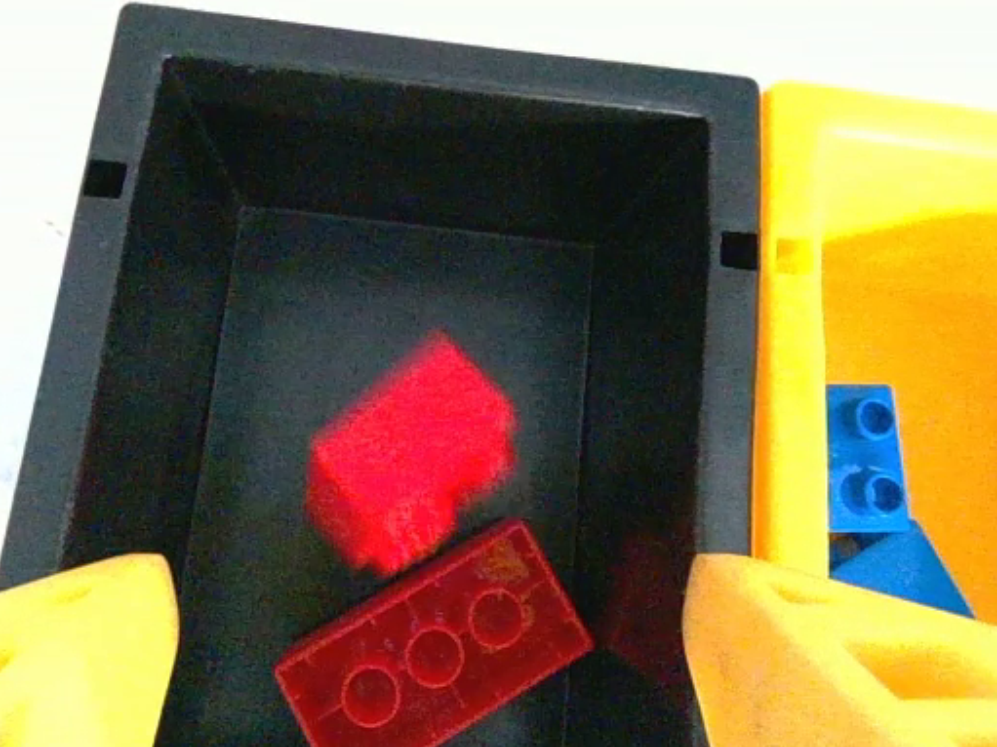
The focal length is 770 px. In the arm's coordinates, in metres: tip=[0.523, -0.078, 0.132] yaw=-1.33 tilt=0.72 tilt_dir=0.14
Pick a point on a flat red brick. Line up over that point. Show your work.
Flat red brick: at (436, 660)
Spot straight below the gripper: (392, 556)
Gap right in the image ≈ 0.009 m
Gap up in the image ≈ -0.020 m
Image right, in the arm's axes = (cos(yaw), sin(yaw)) = (cos(-1.33), sin(-1.33)) = (0.238, -0.971)
Image up, in the arm's axes = (-sin(yaw), cos(yaw)) = (0.971, 0.238)
Move = gap right × image right + gap up × image up = 0.009 × (0.238, -0.971) + (-0.020) × (0.971, 0.238) = (-0.017, -0.013) m
Target = tip + move = (0.523, -0.078) + (-0.017, -0.013) = (0.506, -0.091) m
Distance to move = √((-0.017)² + (-0.013)²) = 0.021 m
Lined up already (within 0.02 m)? 0.021 ≥ 0.02, so no
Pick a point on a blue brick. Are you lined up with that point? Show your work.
Blue brick: at (865, 459)
Spot straight below the gripper: (392, 556)
Gap right in the image ≈ 0.102 m
Gap up in the image ≈ 0.020 m
Image right, in the arm's axes = (cos(yaw), sin(yaw)) = (cos(-1.33), sin(-1.33)) = (0.238, -0.971)
Image up, in the arm's axes = (-sin(yaw), cos(yaw)) = (0.971, 0.238)
Move = gap right × image right + gap up × image up = 0.102 × (0.238, -0.971) + 0.020 × (0.971, 0.238) = (0.044, -0.094) m
Target = tip + move = (0.523, -0.078) + (0.044, -0.094) = (0.567, -0.172) m
Distance to move = √(0.044² + (-0.094)²) = 0.104 m
Lined up (within 0.02 m)? 0.104 ≥ 0.02, so no
